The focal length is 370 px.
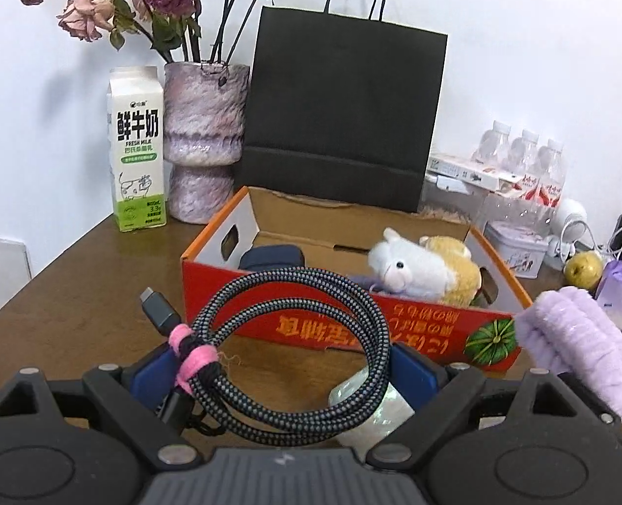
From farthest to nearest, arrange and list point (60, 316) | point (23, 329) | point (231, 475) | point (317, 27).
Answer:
point (317, 27) > point (60, 316) > point (23, 329) > point (231, 475)

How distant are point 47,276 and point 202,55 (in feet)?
1.360

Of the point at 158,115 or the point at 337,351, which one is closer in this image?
the point at 337,351

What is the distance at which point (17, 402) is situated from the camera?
65 millimetres

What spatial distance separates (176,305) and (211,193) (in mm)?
220

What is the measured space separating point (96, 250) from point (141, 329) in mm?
186

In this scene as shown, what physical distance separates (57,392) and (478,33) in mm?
681

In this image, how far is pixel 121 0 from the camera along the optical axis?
1.221ft

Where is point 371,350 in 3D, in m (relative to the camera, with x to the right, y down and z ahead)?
(0.026, 0.041, 0.150)

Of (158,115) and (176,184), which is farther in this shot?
(176,184)

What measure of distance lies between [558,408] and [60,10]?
84.2cm

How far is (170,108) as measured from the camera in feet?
1.488

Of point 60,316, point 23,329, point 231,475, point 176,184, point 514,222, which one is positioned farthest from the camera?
point 514,222

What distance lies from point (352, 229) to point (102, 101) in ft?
1.662

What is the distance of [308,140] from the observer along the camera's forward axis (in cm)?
47.9

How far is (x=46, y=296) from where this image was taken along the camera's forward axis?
32.0cm

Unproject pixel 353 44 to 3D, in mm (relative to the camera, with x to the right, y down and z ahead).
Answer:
(60, -271, 422)

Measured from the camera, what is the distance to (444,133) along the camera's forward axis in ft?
1.882

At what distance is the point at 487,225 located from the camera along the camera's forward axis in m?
0.554

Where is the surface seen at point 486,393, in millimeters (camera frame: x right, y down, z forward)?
(48, 38, 85)

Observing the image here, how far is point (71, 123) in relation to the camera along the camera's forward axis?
1.869 ft

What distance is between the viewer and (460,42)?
0.502m

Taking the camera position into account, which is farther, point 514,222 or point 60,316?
point 514,222
